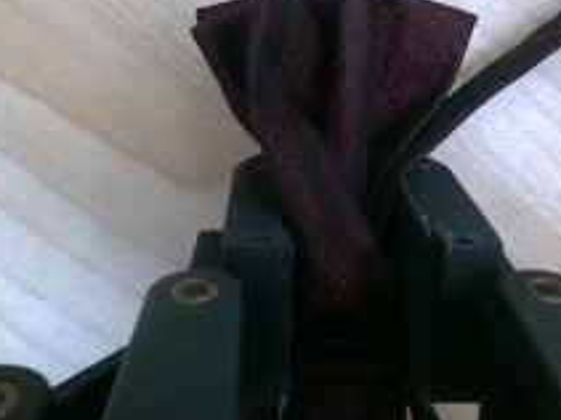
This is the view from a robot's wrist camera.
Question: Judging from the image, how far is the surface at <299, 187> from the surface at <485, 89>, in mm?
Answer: ~35 mm

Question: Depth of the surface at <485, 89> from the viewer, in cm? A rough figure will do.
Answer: Approximately 9 cm.

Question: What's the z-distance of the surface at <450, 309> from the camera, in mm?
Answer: About 76 mm from the camera.

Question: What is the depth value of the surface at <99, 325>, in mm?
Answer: 116 mm or so.

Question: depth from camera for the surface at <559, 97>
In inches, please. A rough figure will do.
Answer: The depth is 4 in.

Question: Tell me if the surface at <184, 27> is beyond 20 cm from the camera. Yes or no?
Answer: no

